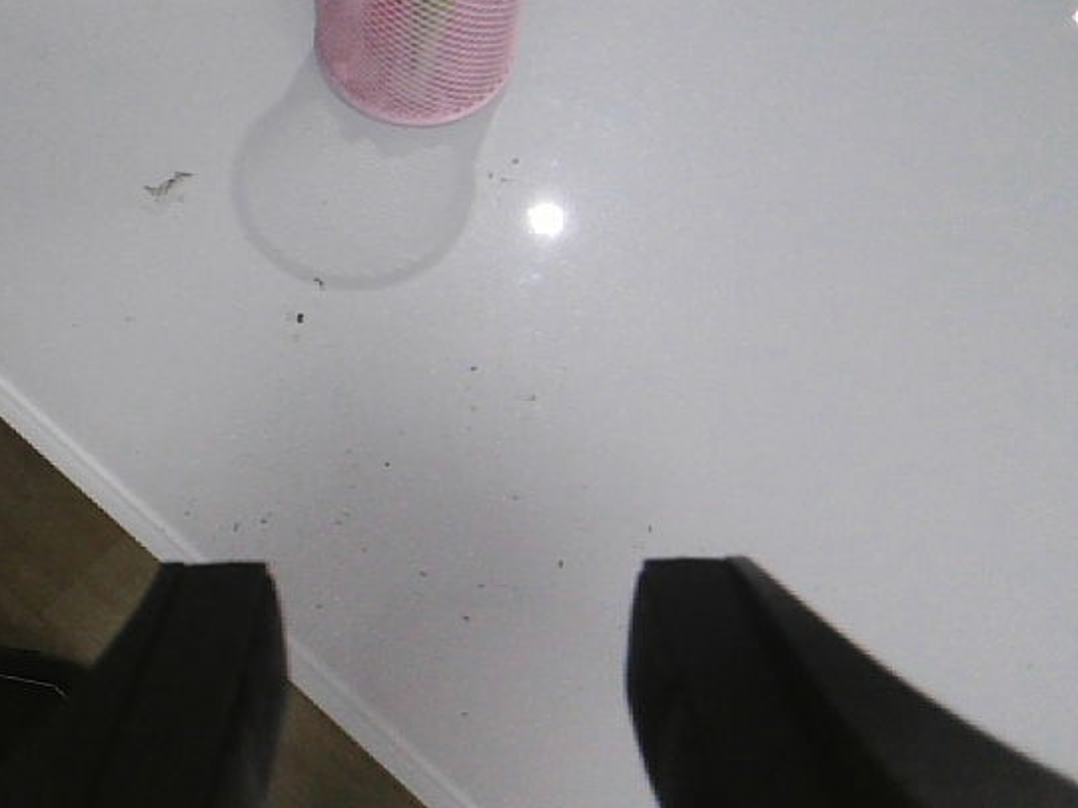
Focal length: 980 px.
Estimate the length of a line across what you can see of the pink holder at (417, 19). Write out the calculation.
Actual span ≈ 7.4 cm
Opposite edges: (318, 19), (518, 19)
Apparent span = 518 - 318 = 200 px
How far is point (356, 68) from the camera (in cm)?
37.4
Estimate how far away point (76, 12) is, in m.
0.403
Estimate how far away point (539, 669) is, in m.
0.315
